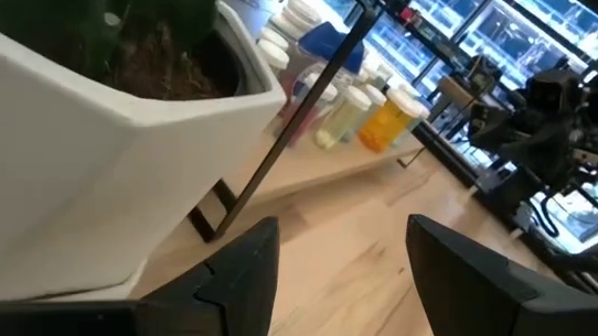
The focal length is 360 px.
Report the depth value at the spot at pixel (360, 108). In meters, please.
0.310 meters

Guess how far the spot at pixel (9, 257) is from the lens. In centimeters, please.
11.6 centimeters

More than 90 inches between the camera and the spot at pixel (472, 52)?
yes

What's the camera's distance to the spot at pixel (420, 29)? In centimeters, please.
403.9 centimeters

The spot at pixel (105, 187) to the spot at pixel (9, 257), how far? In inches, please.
1.7 inches

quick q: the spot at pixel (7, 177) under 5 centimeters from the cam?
no

